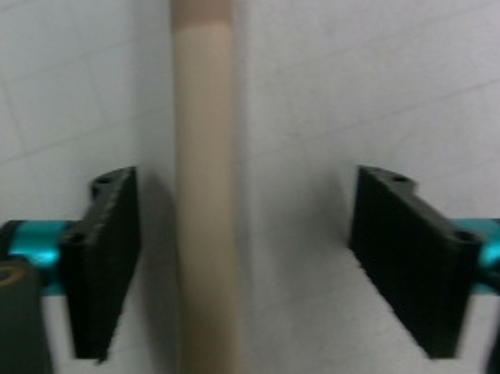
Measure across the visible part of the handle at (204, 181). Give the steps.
True size: about 1.3 cm
Endpoints: (177, 182), (234, 180)
Size in pixels = sqrt((234 - 177)^2 + (182 - 180)^2) = 57 px
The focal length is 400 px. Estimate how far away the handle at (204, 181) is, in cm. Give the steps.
Depth = focal length * true size / size in pixels = 400 * 1.3 / 57 = 9.1 cm
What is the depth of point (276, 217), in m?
0.11
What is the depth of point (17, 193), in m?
0.11
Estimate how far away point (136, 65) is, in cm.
10.8
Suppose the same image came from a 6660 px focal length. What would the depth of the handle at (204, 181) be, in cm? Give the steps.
Depth = focal length * true size / size in pixels = 6660 * 1.3 / 57 = 151.9 cm
